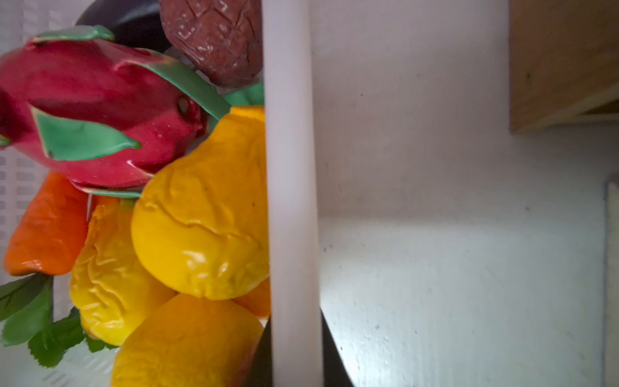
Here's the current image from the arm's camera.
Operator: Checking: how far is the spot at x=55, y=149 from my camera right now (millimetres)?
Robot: 96 millimetres
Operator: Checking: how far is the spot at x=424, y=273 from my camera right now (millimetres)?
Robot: 150 millimetres
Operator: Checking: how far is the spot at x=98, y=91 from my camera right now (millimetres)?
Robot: 104 millimetres
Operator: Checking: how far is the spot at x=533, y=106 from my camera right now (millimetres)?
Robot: 122 millimetres
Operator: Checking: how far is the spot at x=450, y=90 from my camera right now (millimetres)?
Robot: 150 millimetres
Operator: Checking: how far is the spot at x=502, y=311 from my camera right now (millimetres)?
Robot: 138 millimetres
